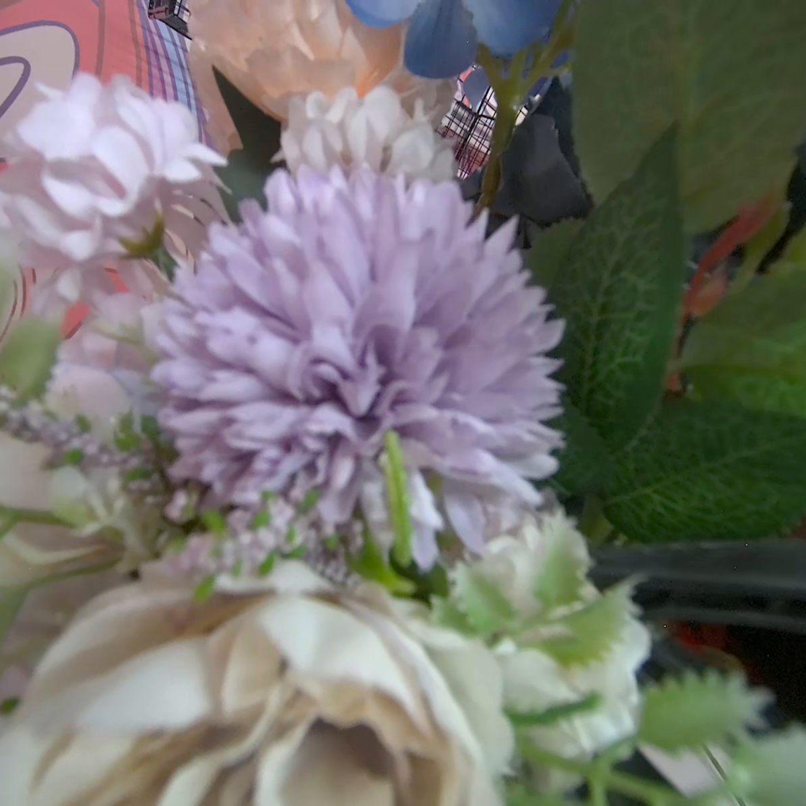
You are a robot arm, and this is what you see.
Straight-line range from the fingertips to the ruffled cream rose at [189, 734]: 53 millimeters.
